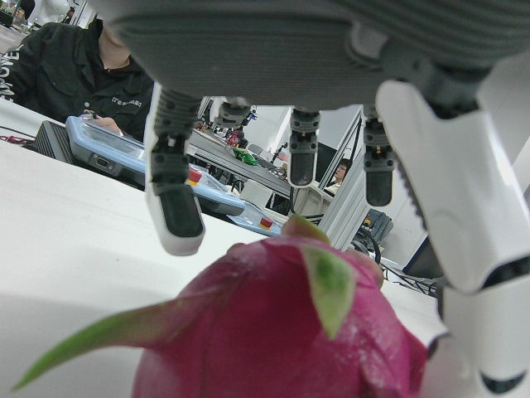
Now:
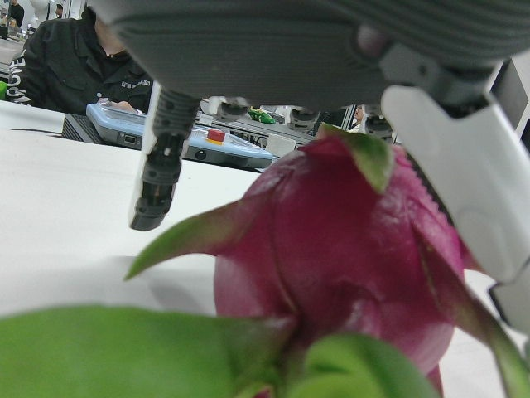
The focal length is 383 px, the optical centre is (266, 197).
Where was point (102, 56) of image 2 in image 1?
[99, 68]
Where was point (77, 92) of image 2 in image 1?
[65, 97]
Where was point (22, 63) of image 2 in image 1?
[16, 57]
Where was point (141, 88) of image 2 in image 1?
[131, 107]
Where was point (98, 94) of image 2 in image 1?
[86, 103]
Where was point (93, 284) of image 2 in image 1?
[5, 340]
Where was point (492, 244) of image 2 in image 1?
out of view
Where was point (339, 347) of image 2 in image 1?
out of view
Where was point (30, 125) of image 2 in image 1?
[4, 122]
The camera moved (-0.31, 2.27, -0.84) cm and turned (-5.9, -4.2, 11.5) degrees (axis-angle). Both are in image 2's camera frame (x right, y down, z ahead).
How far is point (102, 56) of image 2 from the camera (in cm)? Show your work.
Match in image 1: (99, 68)
Lens distortion: small
Corrected for the turn = (99, 68) rotated by (5.9, 4.2, -11.5) degrees = (100, 61)
Shift in y = 61 - 56 = 5 px, too small to triangulate
Depth ~ 132.3 cm
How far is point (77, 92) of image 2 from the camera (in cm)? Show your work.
Match in image 1: (65, 97)
Lens distortion: small
Corrected for the turn = (65, 97) rotated by (5.9, 4.2, -11.5) degrees = (75, 98)
Shift in y = 98 - 92 = 6 px, too small to triangulate
Depth ~ 127.3 cm
